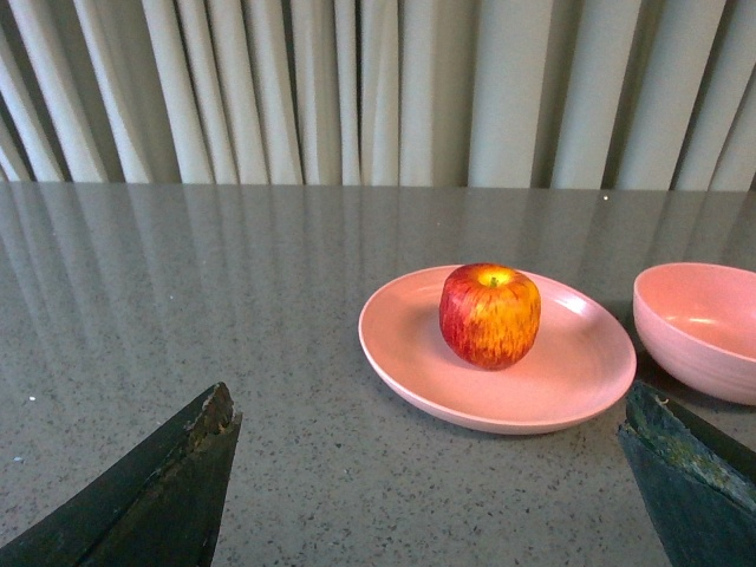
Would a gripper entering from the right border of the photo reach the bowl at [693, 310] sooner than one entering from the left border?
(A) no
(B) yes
B
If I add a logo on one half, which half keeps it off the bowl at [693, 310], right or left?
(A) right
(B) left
B
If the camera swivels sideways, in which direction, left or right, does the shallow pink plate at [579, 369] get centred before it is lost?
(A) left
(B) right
B
